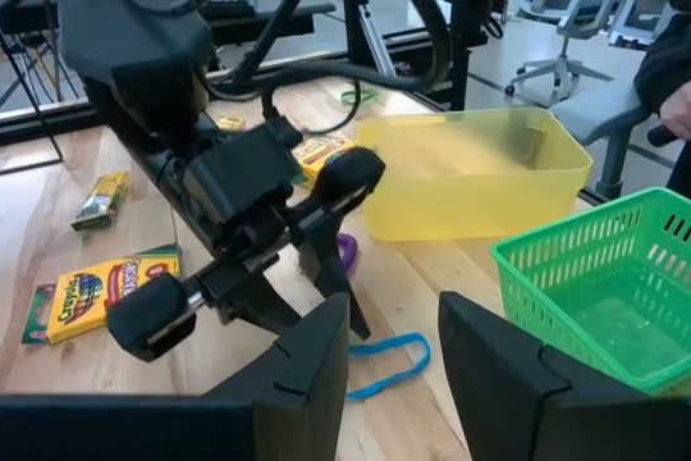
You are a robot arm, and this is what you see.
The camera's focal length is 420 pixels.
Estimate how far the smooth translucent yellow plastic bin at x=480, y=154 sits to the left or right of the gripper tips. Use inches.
Right: 4.6 inches.

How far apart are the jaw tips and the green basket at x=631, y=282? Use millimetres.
Approximately 278 millimetres.

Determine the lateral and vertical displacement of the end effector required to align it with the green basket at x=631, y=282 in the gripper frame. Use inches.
Right: 7.6 inches and down: 3.3 inches.

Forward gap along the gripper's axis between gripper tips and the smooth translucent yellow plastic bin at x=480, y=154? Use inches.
Approximately 13.5 inches.

